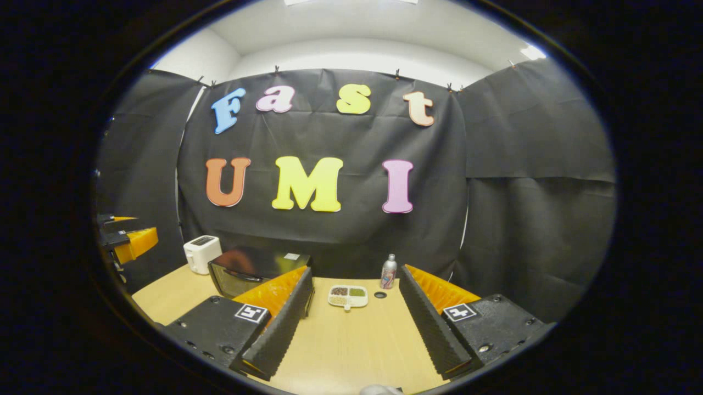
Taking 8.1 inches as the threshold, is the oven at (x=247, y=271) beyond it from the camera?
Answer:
yes
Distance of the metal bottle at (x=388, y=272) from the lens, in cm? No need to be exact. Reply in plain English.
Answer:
The camera is separated from the metal bottle at (x=388, y=272) by 70 centimetres.
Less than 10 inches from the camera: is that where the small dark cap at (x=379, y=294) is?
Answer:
no
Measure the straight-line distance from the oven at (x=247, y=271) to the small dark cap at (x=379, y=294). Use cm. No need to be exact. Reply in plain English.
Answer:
Measured in 3D, the distance from the oven at (x=247, y=271) to the small dark cap at (x=379, y=294) is 54 centimetres.
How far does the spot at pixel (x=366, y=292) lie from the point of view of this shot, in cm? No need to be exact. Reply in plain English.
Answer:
The spot at pixel (x=366, y=292) has a depth from the camera of 66 centimetres.
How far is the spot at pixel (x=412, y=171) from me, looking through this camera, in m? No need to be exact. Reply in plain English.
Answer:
From where the picture was taken, the spot at pixel (x=412, y=171) is about 0.84 metres away.
